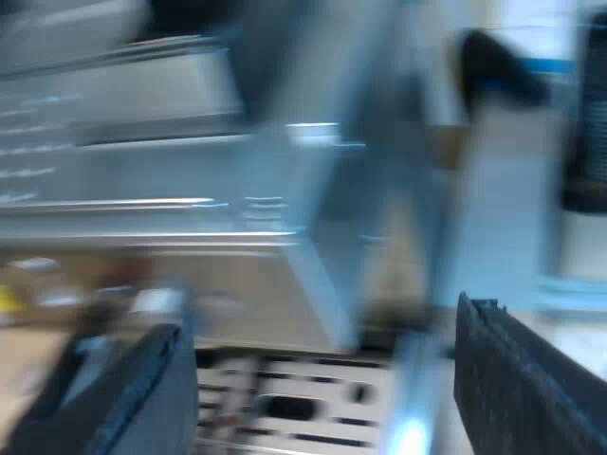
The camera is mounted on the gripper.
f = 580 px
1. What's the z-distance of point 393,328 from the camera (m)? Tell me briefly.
It's 0.49 metres away.
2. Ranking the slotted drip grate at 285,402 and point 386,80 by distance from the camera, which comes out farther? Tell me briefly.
The slotted drip grate at 285,402 is further.
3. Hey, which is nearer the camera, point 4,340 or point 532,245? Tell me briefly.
I'd say point 532,245.
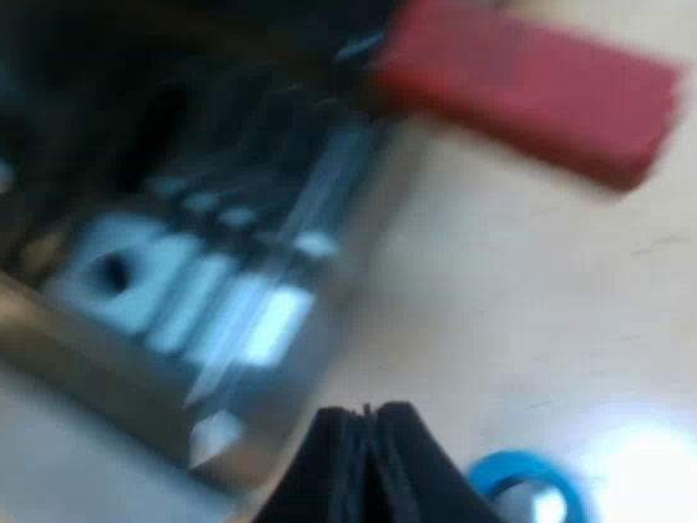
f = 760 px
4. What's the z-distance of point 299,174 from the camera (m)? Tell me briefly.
It's 0.29 metres away.
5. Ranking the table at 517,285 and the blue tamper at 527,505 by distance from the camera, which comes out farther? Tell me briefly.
The table is further.
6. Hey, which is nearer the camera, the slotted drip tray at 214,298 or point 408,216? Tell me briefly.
I'd say the slotted drip tray at 214,298.
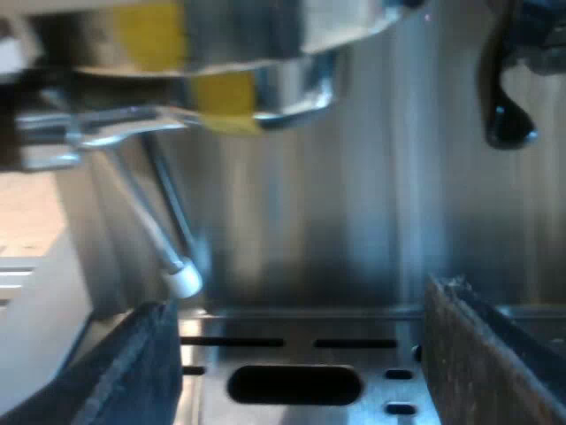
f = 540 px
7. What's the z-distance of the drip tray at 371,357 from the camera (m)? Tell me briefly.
It's 0.23 metres away.
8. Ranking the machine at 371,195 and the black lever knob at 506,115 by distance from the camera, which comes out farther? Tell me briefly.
The machine is further.
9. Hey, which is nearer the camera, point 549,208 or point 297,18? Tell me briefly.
I'd say point 297,18.
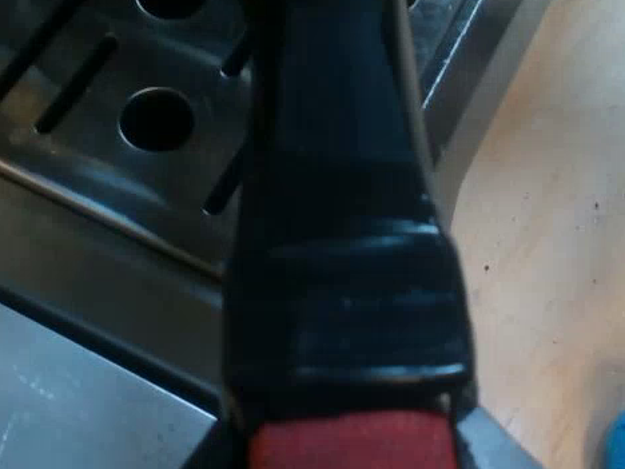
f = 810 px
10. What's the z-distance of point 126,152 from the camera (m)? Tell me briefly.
It's 0.20 metres away.
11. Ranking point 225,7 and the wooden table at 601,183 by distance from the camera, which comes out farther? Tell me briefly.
The wooden table at 601,183 is further.
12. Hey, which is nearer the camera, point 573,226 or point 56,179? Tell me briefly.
I'd say point 56,179.
